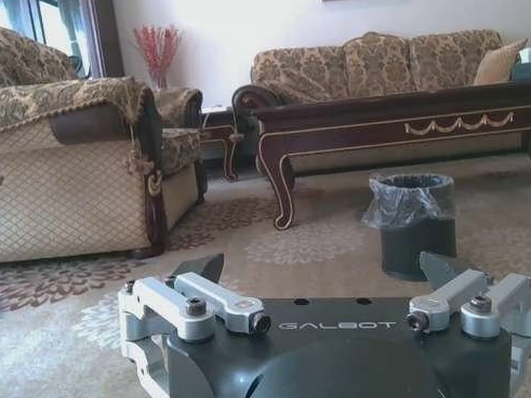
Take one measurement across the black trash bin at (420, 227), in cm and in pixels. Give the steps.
Actual span ≈ 21.9 cm
Endpoints: (374, 227), (454, 227)
Span in the image = 454 - 374 = 80 px
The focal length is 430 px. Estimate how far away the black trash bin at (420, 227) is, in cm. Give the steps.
Distance = focal length × actual span / span in the image = 430 × 21.9 / 80 = 117.7 cm
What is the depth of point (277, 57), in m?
3.428
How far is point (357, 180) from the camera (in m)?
2.644
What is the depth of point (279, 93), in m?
2.939
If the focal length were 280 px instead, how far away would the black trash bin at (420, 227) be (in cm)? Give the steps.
Distance = focal length × actual span / span in the image = 280 × 21.9 / 80 = 76.7 cm
